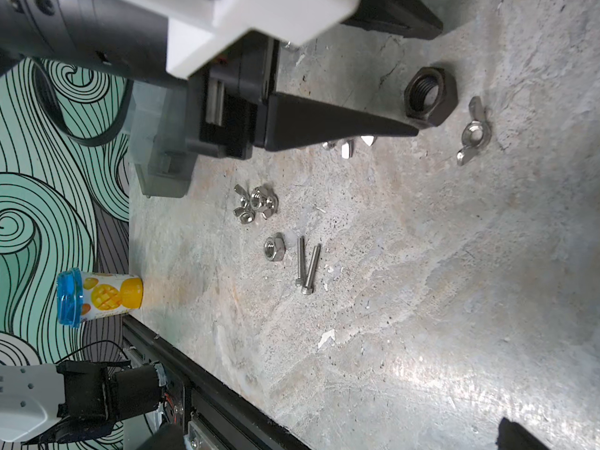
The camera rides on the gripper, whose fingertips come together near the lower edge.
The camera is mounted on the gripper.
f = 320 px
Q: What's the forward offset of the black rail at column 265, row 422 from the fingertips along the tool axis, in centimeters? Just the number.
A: 13.6
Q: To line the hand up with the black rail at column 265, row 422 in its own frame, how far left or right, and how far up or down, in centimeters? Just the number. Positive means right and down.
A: (-6.3, 16.6)
